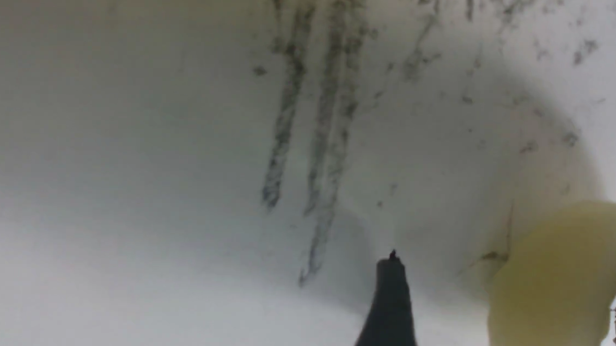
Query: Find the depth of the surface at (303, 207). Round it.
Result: approx. 12 cm
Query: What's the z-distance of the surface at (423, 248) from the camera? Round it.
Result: approx. 12 cm
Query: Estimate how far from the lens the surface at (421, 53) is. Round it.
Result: approx. 12 cm
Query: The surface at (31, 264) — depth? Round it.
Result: approx. 12 cm
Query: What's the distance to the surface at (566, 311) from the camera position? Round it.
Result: approx. 10 cm
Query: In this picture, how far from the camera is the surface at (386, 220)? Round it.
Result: approx. 12 cm
